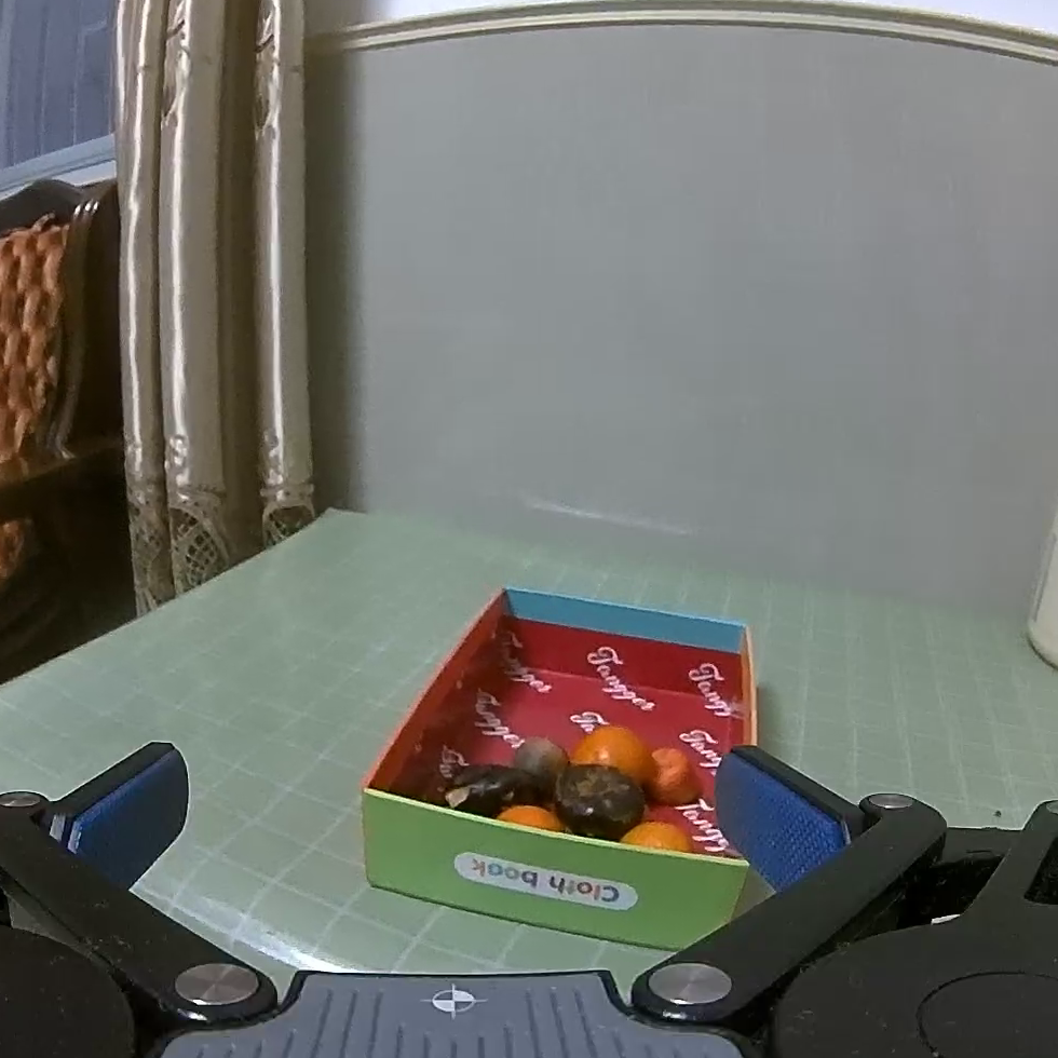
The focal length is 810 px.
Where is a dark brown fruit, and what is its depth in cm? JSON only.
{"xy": [601, 802], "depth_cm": 34.4}
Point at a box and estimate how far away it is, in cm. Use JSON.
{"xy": [541, 666], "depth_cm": 54.2}
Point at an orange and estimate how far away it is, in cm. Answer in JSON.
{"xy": [607, 744], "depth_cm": 39.6}
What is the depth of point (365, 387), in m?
0.885
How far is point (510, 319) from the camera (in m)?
0.789
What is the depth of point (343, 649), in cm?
57.0
